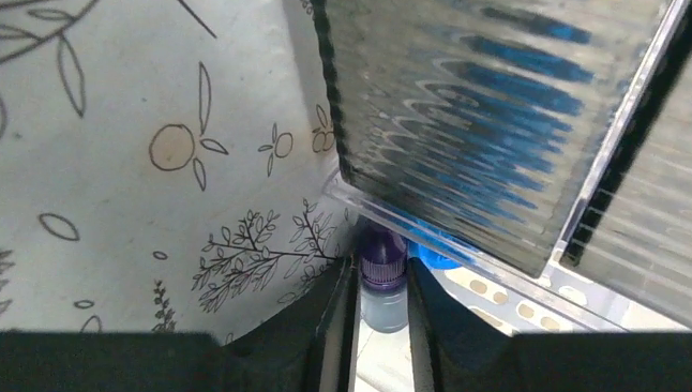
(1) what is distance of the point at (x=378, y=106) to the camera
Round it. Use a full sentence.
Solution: The distance from the camera to the point at (x=378, y=106) is 9 cm.
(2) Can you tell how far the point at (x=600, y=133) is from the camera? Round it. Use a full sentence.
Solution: The point at (x=600, y=133) sits 6 cm from the camera.
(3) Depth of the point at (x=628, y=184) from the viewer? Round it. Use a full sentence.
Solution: The point at (x=628, y=184) has a depth from the camera of 7 cm.
